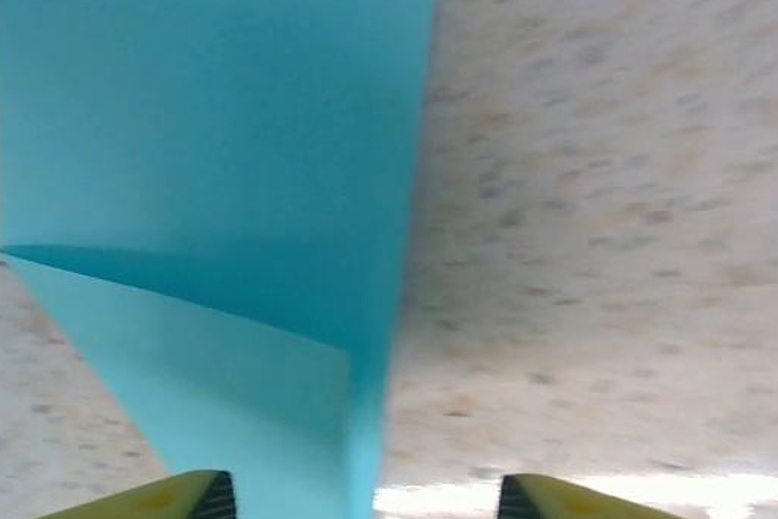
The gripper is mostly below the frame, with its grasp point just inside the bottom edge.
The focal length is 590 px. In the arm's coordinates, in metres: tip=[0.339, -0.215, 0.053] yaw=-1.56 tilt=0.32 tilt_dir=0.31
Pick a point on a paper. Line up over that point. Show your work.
Paper: at (211, 82)
Going straight down, the gripper lands at: (385, 403)
Gap right in the image ≈ -0.036 m
Gap up in the image ≈ 0.070 m
Image right, in the arm's axes = (cos(yaw), sin(yaw)) = (cos(-1.56), sin(-1.56)) = (0.011, -1.000)
Image up, in the arm's axes = (-sin(yaw), cos(yaw)) = (1.000, 0.011)
Move = gap right × image right + gap up × image up = -0.036 × (0.011, -1.000) + 0.070 × (1.000, 0.011) = (0.070, 0.037) m
New position = tip + move = (0.339, -0.215) + (0.070, 0.037) = (0.409, -0.178) m
Length of the move = √(0.070² + 0.037²) = 0.079 m
Lined up already (within 0.02 m)? 0.079 ≥ 0.02, so no
